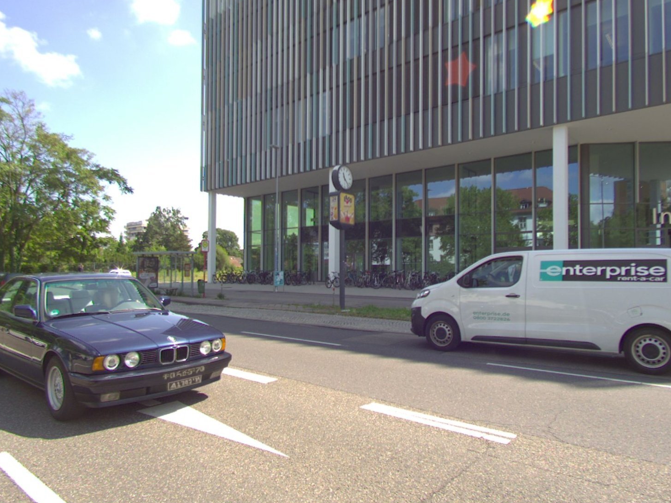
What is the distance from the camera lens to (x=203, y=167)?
4058 cm

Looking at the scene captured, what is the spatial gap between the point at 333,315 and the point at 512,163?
778 inches

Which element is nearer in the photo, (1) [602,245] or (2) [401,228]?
(1) [602,245]

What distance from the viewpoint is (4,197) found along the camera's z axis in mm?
38317

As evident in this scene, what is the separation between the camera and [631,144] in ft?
83.9

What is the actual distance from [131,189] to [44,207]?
24.2 feet

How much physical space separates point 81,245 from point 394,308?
50.0m

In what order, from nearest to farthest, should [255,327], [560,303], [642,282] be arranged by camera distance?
[642,282] → [560,303] → [255,327]

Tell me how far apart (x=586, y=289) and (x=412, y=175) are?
26.5 meters

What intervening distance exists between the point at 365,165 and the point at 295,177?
6.36 m

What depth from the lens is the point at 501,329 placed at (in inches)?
318

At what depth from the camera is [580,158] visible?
2580 cm

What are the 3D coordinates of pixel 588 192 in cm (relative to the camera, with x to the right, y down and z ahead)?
(1382, -316, 2551)

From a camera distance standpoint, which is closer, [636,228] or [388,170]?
[636,228]

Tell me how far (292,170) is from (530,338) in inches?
1093

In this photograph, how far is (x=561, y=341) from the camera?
7495 millimetres

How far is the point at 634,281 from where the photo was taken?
7021mm

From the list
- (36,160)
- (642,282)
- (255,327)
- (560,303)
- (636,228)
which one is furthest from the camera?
(36,160)

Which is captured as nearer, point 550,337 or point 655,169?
point 550,337

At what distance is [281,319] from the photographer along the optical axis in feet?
49.2

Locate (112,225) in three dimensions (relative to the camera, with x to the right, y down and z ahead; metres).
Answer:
(-22.48, -2.50, 45.71)

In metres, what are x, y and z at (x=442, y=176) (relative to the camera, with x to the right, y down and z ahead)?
(7.83, -5.37, 33.86)

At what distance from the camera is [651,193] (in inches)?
1405
